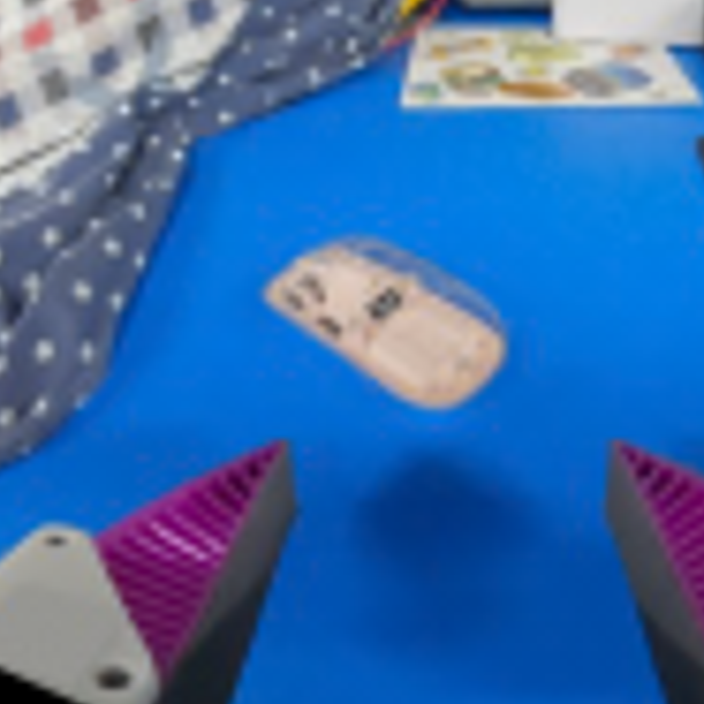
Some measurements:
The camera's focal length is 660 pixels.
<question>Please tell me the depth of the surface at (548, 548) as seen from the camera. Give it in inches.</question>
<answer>8.2 in</answer>
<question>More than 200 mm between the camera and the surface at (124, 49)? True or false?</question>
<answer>true</answer>
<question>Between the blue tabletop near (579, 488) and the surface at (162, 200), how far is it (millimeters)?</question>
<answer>258 mm</answer>
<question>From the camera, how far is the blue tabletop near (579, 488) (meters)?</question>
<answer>0.222 m</answer>
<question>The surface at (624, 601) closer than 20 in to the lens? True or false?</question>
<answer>true</answer>
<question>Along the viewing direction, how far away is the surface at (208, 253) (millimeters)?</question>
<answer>345 mm</answer>
